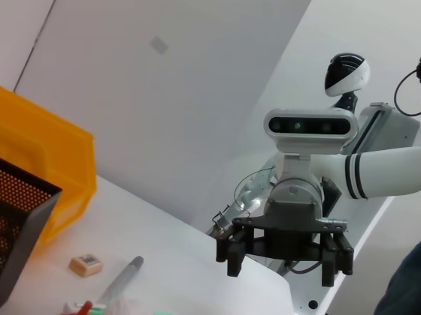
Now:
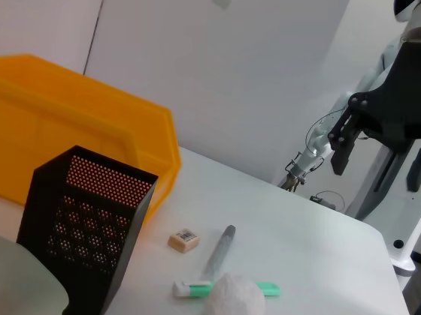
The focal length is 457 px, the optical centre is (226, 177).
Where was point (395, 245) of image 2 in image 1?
[309, 305]
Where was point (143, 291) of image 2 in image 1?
[32, 308]
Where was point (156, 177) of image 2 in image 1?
[60, 189]
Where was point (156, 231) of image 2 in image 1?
[59, 253]
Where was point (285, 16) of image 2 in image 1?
[218, 69]
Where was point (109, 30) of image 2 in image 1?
[45, 56]
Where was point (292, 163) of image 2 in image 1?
[220, 214]
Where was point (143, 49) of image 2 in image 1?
[78, 79]
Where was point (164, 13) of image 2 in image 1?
[103, 48]
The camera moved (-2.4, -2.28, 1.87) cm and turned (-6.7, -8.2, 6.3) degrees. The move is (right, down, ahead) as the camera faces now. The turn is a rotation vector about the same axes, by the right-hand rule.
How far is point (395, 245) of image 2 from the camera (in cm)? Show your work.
Same point in image 1: (309, 305)
Lens distortion: small
Without the rotation = (309, 305) rotated by (6.7, 8.2, -6.3) degrees = (387, 239)
Parallax in x = 387 − 395 = -8 px, too small to triangulate
Depth by eye ≈ 211.4 cm
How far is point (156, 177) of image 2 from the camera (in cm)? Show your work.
Same point in image 1: (60, 189)
Lens distortion: small
Without the rotation = (60, 189) rotated by (6.7, 8.2, -6.3) degrees = (130, 150)
Parallax in y = 150 − 177 = -27 px
Pixels from centre = 150 − 177 = -27 px
Depth = (focal length × move down − pixels from centre × move ahead) ÷ parallax = (457 × (-2.28) − (-27) × 1.87) ÷ (-27) = (-1041.96 − (-50.49)) ÷ (-27) = -991.47 ÷ (-27) = 36.7 cm
